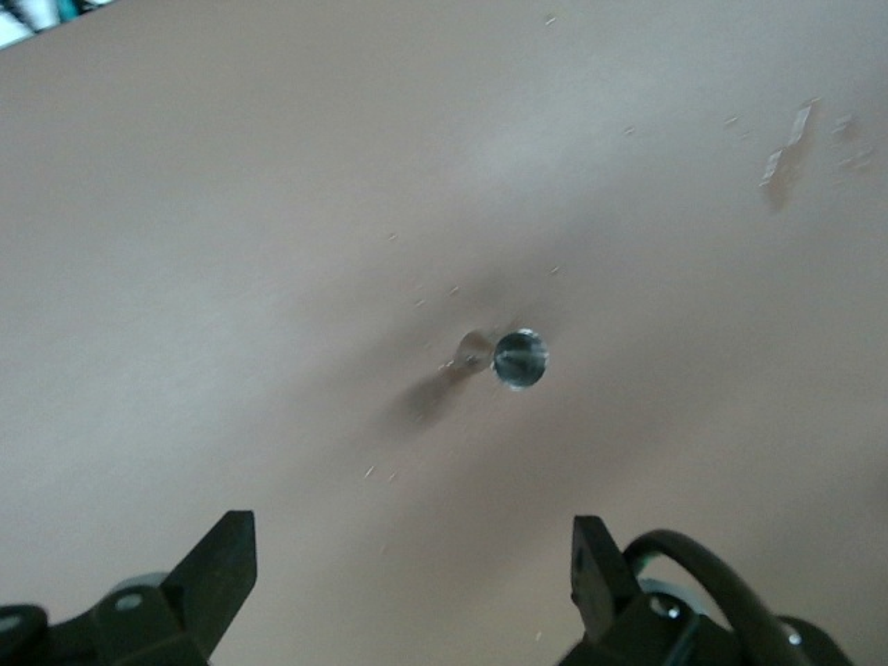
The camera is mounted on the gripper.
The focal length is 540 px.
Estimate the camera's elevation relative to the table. 0.531 metres.
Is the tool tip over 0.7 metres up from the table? No.
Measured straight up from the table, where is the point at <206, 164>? 0.000 metres.
